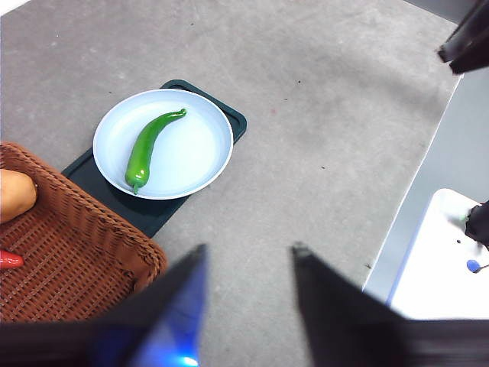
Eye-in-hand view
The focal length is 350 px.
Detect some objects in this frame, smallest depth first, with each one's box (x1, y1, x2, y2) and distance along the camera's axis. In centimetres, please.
- red chili pepper: [0, 250, 24, 269]; 40.4 cm
- brown wicker basket: [0, 142, 167, 322]; 43.0 cm
- green chili pepper: [125, 109, 186, 194]; 47.2 cm
- white plate: [388, 189, 489, 320]; 47.2 cm
- black tray: [62, 80, 247, 237]; 47.5 cm
- white plate: [93, 89, 233, 200]; 53.5 cm

